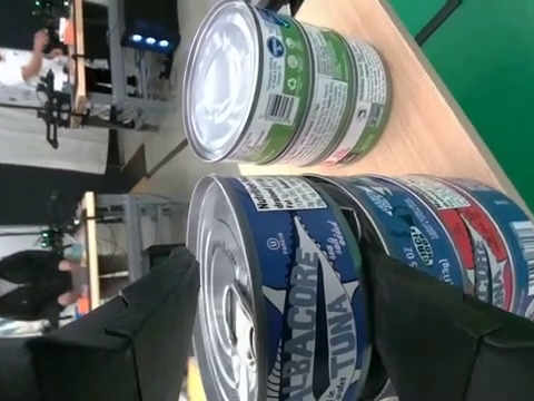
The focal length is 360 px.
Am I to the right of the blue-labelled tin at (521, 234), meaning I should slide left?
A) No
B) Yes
A)
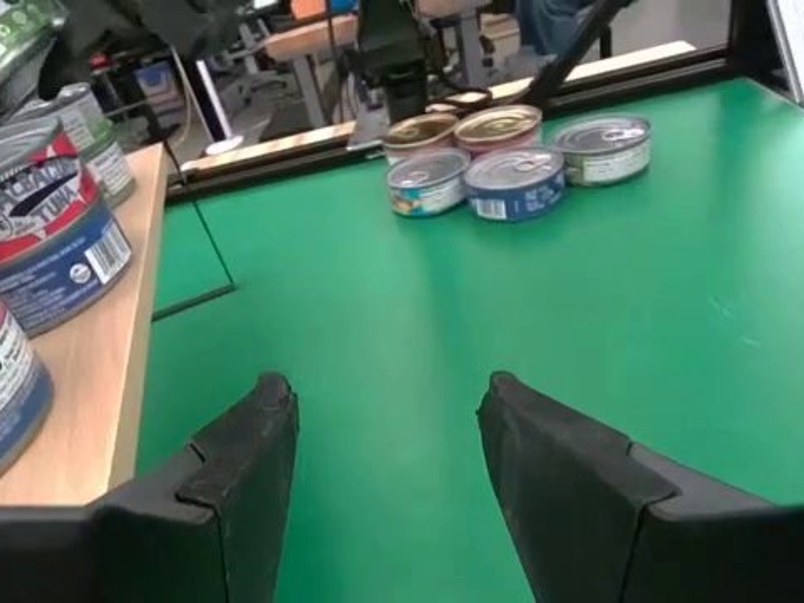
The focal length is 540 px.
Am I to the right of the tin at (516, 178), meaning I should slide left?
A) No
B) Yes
A)
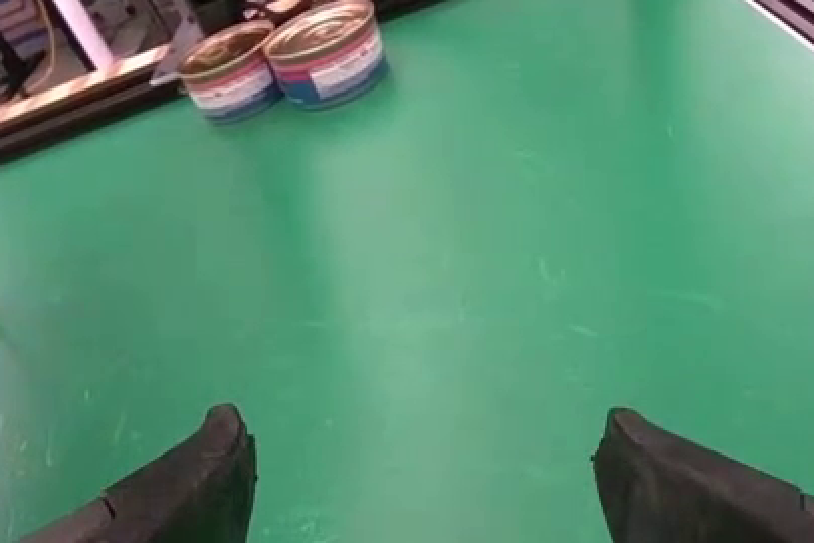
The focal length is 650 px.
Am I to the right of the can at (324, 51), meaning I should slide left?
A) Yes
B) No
A)
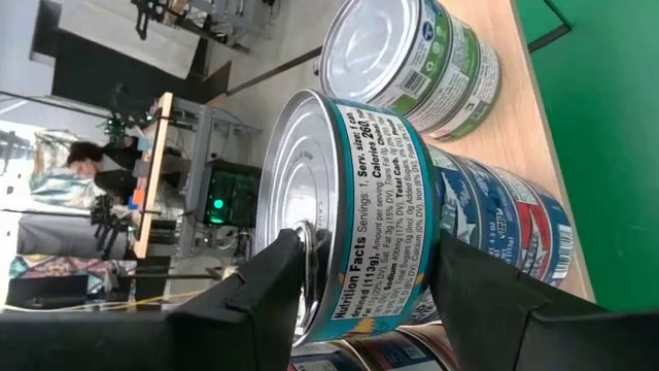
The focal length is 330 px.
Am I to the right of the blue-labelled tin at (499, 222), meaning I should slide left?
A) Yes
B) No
B)
